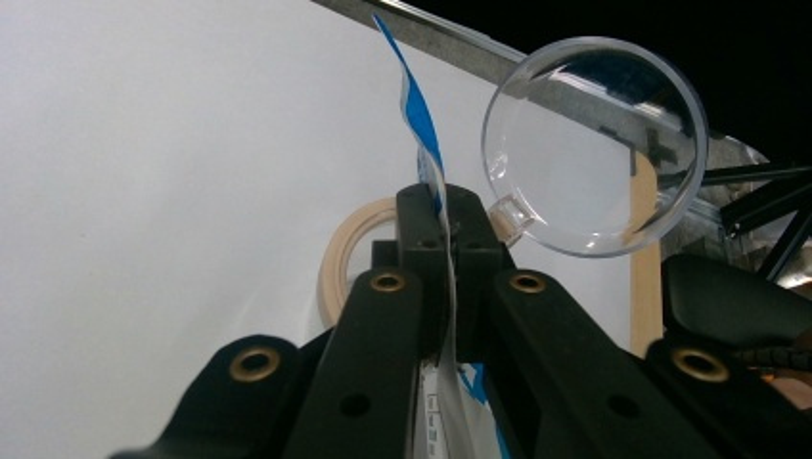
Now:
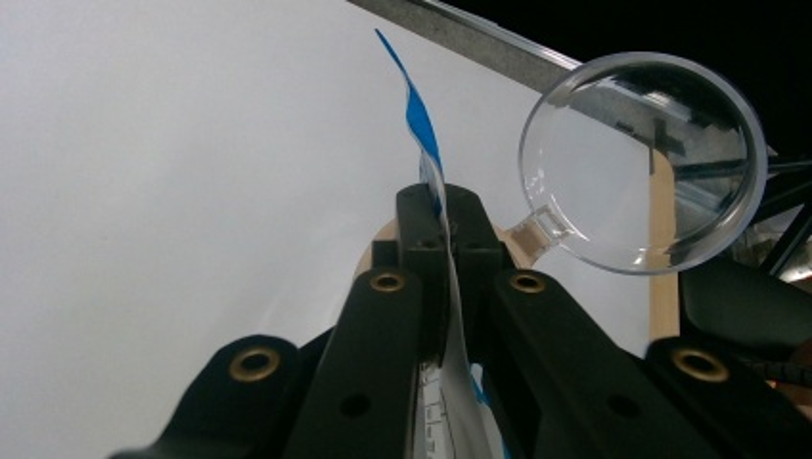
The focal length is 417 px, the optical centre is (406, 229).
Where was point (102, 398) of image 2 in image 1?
[71, 396]
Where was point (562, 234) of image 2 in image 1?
[526, 221]
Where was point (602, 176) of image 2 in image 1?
[583, 177]
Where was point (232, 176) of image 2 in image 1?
[211, 178]
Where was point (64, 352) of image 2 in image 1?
[34, 351]
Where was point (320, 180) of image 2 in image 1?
[299, 181]
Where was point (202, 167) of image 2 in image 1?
[181, 169]
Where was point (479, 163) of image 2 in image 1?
[460, 164]
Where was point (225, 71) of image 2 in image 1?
[206, 77]
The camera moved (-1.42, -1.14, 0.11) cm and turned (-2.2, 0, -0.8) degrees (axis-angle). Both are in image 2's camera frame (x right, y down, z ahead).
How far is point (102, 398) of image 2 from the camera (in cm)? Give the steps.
Match in image 1: (71, 396)
Lens distortion: small
With the camera's turn undone = (71, 396) rotated by (2.2, 0, 0.8) degrees = (74, 373)
Disparity in x = 74 - 102 = -28 px
Pixels from centre = 74 - 406 = -332 px
Depth = (focal length * move right - pixels from centre * move ahead) / disparity = (417 * (-1.42) - (-332) * 0.11) / (-28) = (-592.14 - (-36.52)) / (-28) = -555.62 / (-28) = 19.8 cm
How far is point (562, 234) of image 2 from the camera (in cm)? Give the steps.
Match in image 1: (526, 221)
Lens distortion: small
With the camera's turn undone = (526, 221) rotated by (2.2, 0, 0.8) degrees = (526, 207)
Disparity in x = 526 - 562 = -36 px
Pixels from centre = 526 - 406 = 120 px
Depth = (focal length * move right - pixels from centre * move ahead) / disparity = (417 * (-1.42) - 120 * 0.11) / (-36) = (-592.14 - 13.2) / (-36) = -605.34 / (-36) = 16.8 cm
